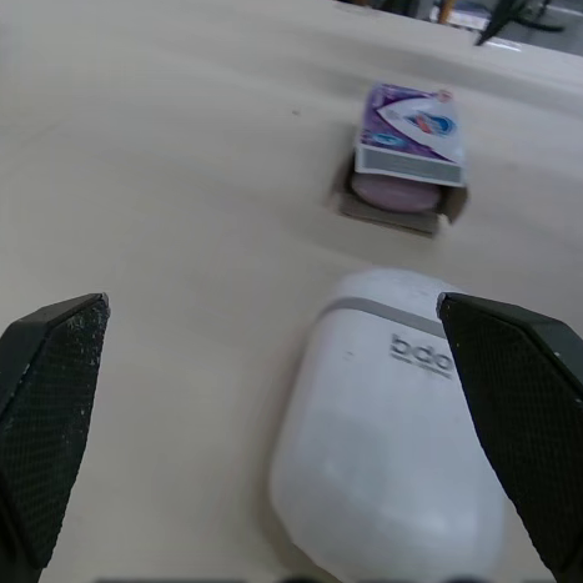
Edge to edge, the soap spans 1.8 centimeters.
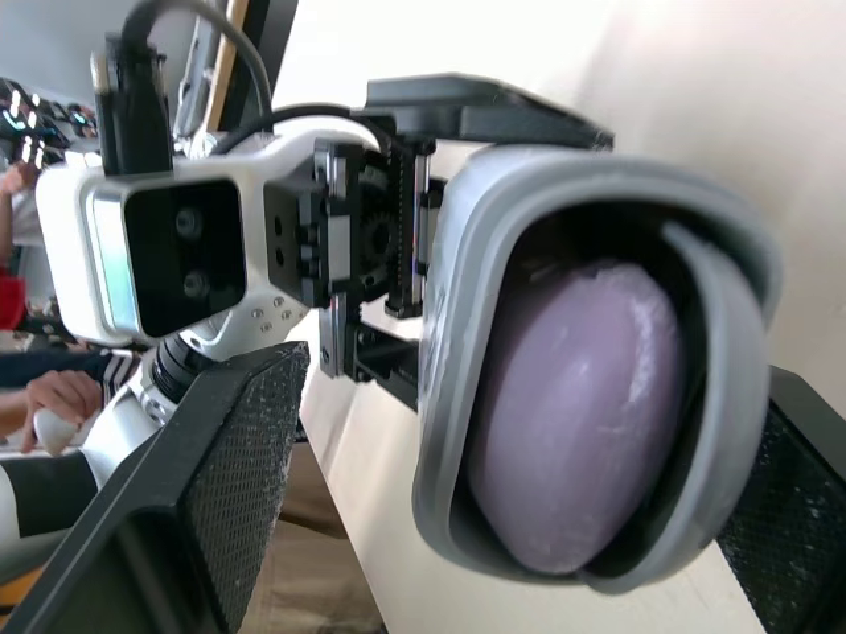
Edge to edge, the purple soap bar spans 2.4 centimeters.
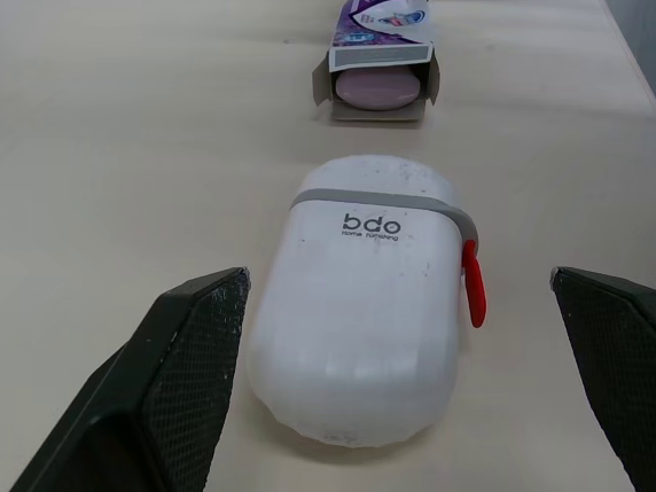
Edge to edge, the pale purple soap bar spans 2.3 centimeters.
